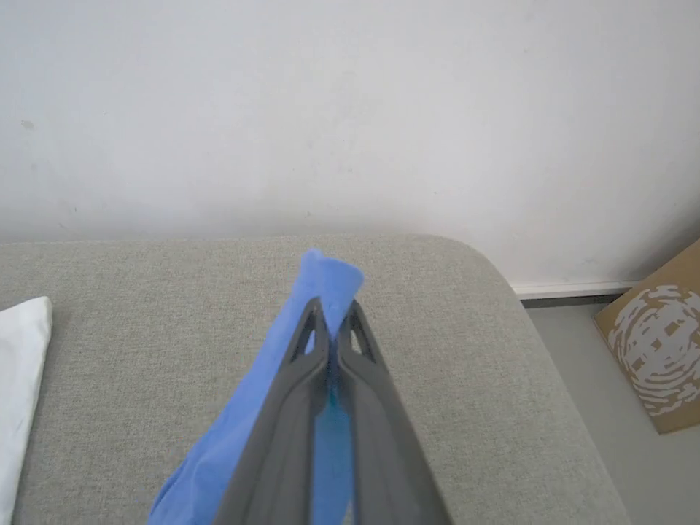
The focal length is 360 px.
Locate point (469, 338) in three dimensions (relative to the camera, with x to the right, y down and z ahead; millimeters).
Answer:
(96, 61, 293)

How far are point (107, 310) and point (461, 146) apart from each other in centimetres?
37.1

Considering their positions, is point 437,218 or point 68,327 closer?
point 68,327

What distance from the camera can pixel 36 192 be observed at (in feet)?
1.211

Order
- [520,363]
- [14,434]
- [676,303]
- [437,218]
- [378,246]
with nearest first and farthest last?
[14,434] < [520,363] < [378,246] < [437,218] < [676,303]

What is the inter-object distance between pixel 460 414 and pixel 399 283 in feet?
0.379

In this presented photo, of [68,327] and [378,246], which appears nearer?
[68,327]

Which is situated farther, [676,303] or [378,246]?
[676,303]

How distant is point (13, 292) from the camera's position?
25.5cm

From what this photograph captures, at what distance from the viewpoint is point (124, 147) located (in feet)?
1.122

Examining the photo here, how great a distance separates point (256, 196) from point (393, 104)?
18.2 cm

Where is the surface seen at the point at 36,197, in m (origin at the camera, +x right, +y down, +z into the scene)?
(-0.349, -0.073, 0.375)

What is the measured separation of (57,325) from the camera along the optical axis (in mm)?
241

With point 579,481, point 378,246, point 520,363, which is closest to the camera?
point 579,481

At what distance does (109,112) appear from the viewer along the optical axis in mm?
310

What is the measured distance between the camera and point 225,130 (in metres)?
0.342

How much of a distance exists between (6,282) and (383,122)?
0.353m

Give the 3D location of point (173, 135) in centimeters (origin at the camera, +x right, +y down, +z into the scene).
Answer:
(-17.1, -12.3, 33.8)

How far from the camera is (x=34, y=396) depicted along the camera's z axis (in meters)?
0.204

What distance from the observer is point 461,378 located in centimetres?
26.6

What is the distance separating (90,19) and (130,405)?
0.910ft

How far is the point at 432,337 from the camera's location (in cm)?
28.5

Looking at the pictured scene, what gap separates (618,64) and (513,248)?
0.287 metres
